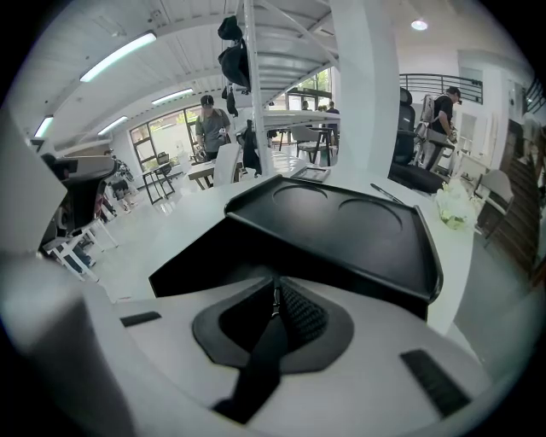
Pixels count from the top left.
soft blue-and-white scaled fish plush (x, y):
no soft blue-and-white scaled fish plush visible
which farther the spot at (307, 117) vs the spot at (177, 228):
the spot at (307, 117)
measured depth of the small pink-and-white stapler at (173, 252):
not in frame
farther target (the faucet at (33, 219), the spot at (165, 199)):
not visible
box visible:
yes
